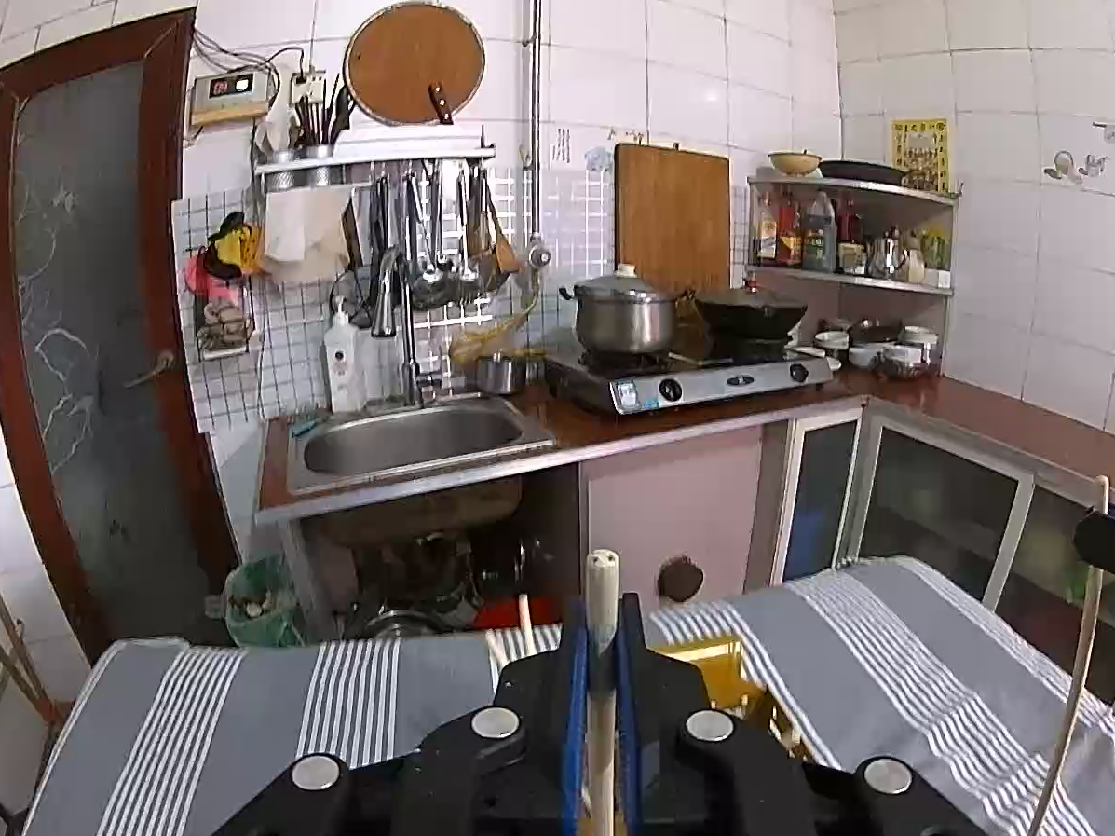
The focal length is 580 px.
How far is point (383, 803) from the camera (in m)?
0.062
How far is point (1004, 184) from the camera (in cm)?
137.6
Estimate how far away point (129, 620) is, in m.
1.247
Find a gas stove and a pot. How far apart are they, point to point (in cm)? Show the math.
Gas stove: pixel (705, 368), depth: about 132.6 cm
Pot: pixel (623, 314), depth: about 126.7 cm
Offset in the image plane: about 22.5 cm
Depth offset = 132.6 - 126.7 = 5.9 cm
Distance = sqrt(offset in the image plane^2 + depth offset^2) = sqrt(22.5^2 + 5.9^2) = 23.3 cm
